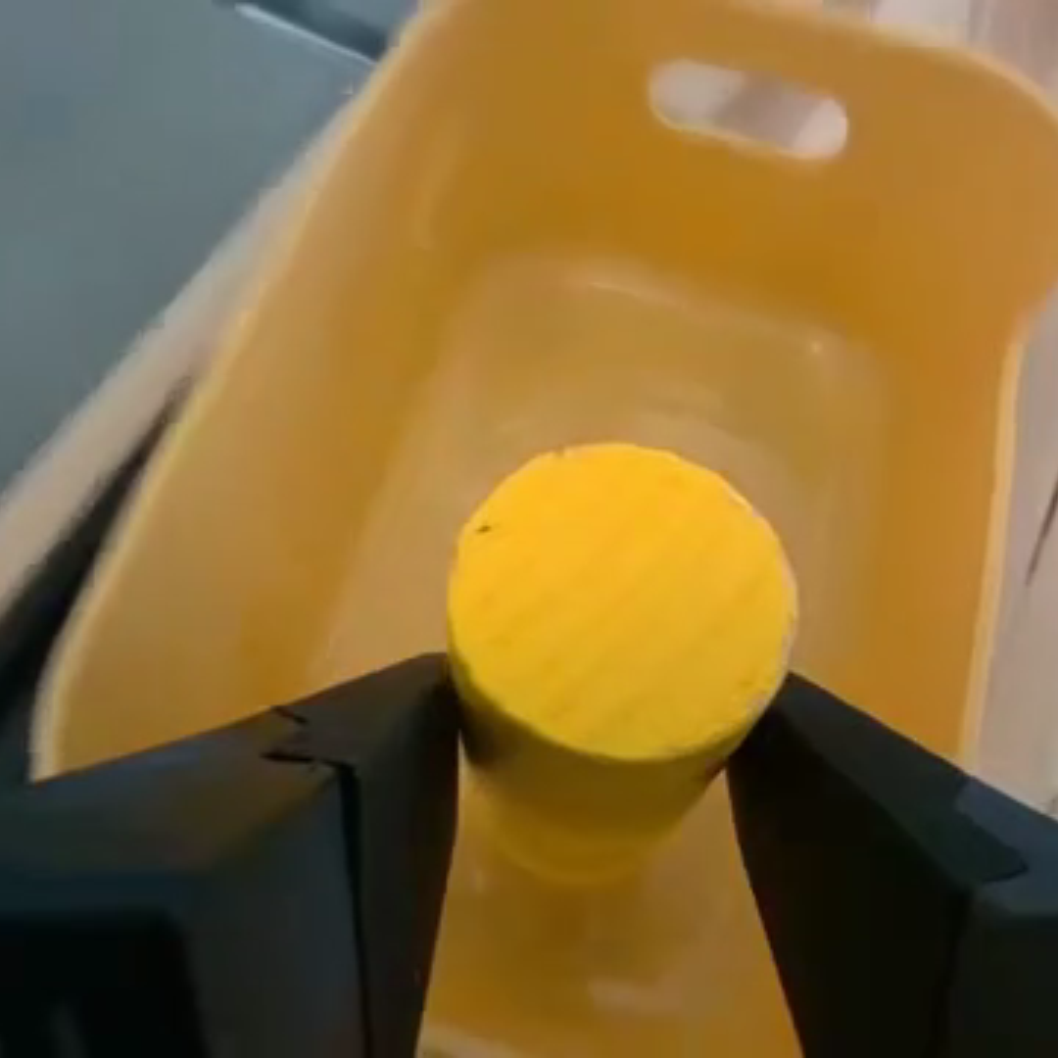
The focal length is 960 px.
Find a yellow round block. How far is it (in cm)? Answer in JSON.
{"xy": [618, 624], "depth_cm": 7.5}
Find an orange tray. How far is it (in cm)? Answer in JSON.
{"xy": [936, 354], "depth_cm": 15.5}
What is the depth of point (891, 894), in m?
0.067
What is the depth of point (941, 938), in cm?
6.1
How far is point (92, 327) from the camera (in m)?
1.177
